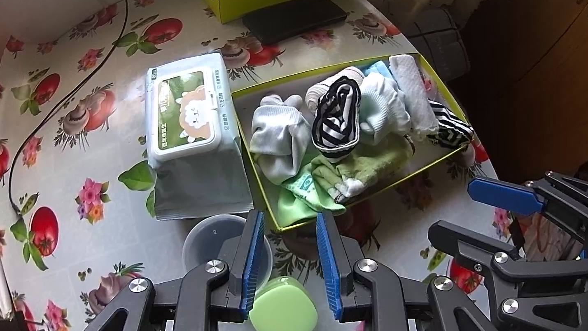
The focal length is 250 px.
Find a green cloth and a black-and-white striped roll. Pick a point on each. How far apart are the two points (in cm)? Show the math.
Green cloth: pixel (360, 167), depth ≈ 22.1 cm
Black-and-white striped roll: pixel (337, 120), depth ≈ 22.2 cm
Difference across the image ≈ 4.7 cm
Depth difference = 22.2 - 22.1 = 0.1 cm
Total distance = sqrt(difference across the image^2 + depth difference^2) = sqrt(4.7^2 + 0.1^2) = 4.7 cm
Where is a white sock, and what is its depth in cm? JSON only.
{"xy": [380, 108], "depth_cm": 23.0}
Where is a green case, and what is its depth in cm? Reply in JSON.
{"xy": [283, 314], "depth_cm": 16.2}
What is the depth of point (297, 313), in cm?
16.3
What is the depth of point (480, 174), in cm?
29.2
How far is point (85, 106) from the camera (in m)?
0.28
